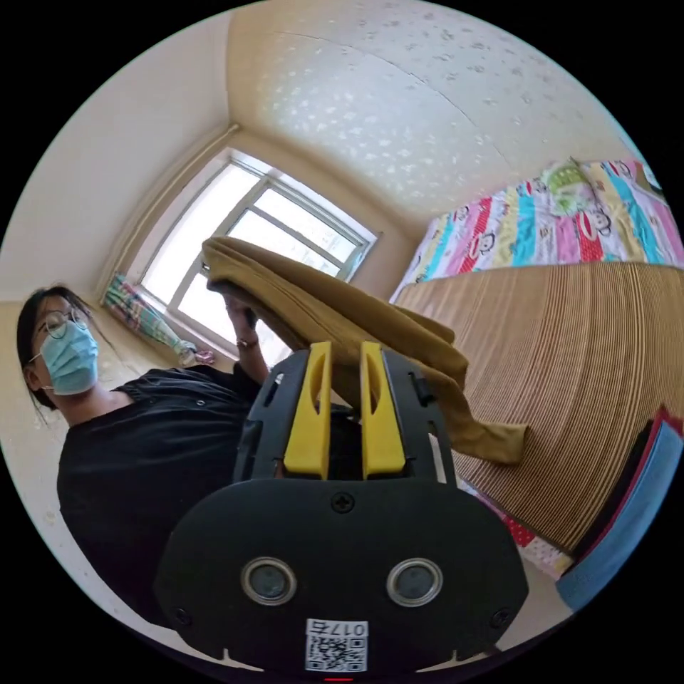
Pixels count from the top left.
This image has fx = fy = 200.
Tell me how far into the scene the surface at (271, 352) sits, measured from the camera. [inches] 66.9 in
